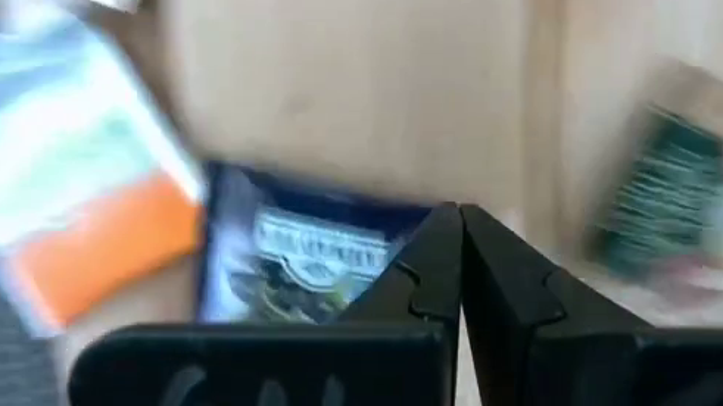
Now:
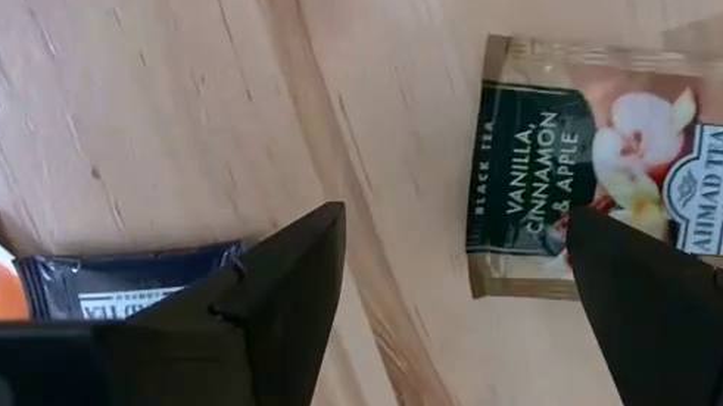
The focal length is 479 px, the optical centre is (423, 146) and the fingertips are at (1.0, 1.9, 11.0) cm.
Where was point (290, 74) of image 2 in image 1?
[529, 60]
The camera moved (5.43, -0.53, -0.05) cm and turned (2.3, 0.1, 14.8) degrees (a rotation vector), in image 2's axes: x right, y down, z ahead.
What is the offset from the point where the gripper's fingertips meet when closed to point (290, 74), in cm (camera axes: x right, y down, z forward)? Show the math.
In image 1: (529, 60)
Lens distortion: small
Without the rotation = (529, 60) rotated by (-2.3, -0.1, -14.8) degrees = (505, 56)
Disparity in x = 505 - 290 = 215 px
Pixels from centre = 505 - 423 = 82 px
Depth = (focal length * move right - pixels from centre * move ahead) / disparity = (479 * 5.43 - 82 * (-0.05)) / 215 = (2600.97 - (-4.1)) / 215 = 2605.07 / 215 = 12.1 cm
Right of the camera = (x - centre x) * depth / focal length = (290 - 423) * 12.1 / 479 = -3.4 cm
Down from the camera = (y - centre y) * depth / focal length = (74 - 146) * 12.1 / 479 = -1.8 cm
Offset = (right, down, depth) - fingertips = (-3.4, -1.8, 12.1) - (1.0, 1.9, 11.0) = (-4.4, -3.7, 1.1) cm
Would the fingertips close on that exact spot? no
